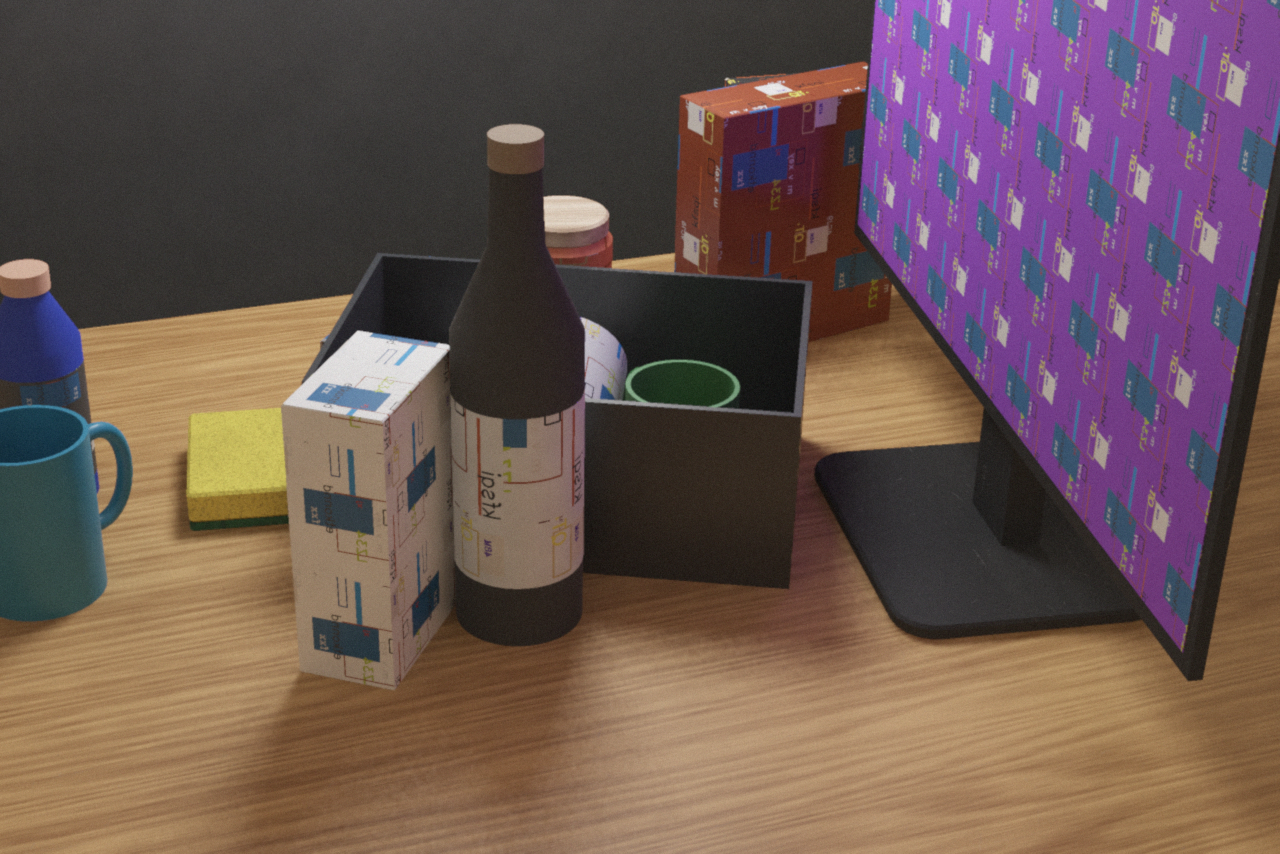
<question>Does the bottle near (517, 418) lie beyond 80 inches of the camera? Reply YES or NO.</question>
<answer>NO</answer>
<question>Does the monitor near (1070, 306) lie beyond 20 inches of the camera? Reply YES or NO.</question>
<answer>YES</answer>
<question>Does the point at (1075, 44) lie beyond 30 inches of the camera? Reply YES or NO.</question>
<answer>YES</answer>
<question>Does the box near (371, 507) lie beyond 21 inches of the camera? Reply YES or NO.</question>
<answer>YES</answer>
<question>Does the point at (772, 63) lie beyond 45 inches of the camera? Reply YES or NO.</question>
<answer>YES</answer>
